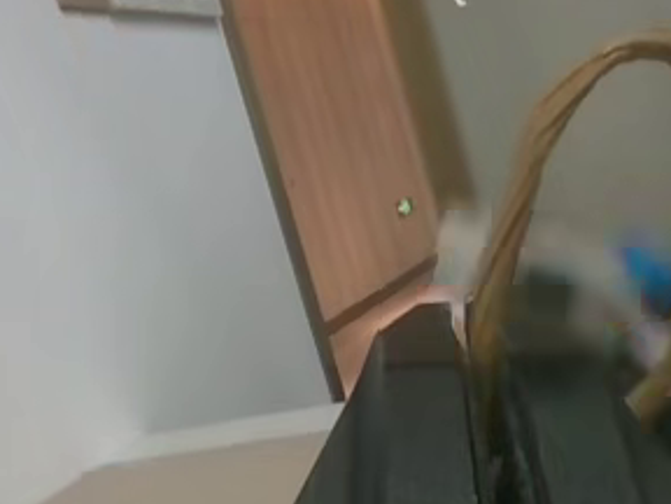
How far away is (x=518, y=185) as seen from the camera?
0.265 ft

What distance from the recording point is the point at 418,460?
0.067m

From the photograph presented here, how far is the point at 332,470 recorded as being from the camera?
0.070 metres

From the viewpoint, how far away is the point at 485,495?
0.222 feet

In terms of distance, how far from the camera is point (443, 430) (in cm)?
6.9

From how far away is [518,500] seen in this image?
0.216ft

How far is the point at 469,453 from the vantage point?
2.68 inches
